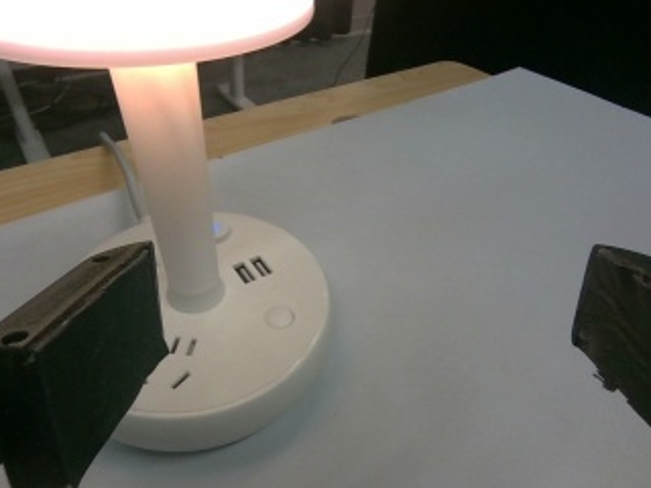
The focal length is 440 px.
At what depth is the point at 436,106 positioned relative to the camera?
424 millimetres

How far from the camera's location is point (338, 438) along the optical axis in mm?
178

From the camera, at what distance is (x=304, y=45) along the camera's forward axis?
2389 mm

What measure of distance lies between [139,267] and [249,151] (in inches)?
10.50

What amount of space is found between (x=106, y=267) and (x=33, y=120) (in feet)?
6.512

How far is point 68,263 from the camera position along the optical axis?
23.8 centimetres

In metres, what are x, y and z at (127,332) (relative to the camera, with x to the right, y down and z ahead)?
(-0.035, 0.016, 0.078)

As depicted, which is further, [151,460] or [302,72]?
[302,72]

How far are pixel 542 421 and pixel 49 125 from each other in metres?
1.953

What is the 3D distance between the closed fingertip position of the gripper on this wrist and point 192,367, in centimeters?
8.7

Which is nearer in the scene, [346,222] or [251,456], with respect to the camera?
[251,456]

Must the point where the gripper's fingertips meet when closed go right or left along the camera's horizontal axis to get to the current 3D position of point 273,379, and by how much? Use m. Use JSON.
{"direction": "left", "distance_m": 0.029}

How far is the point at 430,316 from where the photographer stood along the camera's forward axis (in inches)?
9.03

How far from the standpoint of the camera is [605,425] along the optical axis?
19.1 cm

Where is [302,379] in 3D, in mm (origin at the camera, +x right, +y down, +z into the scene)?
(-9, 53, 174)

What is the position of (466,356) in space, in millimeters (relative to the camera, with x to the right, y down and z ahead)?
(68, 54, 212)

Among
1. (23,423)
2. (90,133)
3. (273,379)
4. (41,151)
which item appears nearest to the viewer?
(23,423)

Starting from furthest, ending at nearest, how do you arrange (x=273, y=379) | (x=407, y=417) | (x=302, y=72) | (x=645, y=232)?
1. (x=302, y=72)
2. (x=645, y=232)
3. (x=407, y=417)
4. (x=273, y=379)

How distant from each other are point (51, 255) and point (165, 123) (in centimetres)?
16.1

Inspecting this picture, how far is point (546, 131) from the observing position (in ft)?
1.322

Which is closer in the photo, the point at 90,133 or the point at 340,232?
the point at 340,232

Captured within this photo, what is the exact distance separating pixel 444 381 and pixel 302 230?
0.121 meters

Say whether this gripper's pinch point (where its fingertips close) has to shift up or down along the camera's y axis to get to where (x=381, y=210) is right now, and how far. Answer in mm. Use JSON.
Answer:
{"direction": "up", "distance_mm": 30}

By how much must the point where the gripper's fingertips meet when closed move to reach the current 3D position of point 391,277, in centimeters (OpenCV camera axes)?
(2.7, 1.1, 13.5)

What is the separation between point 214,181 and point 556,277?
0.740 feet

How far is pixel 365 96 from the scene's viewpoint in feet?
1.542

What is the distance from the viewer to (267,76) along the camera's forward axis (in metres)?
2.047
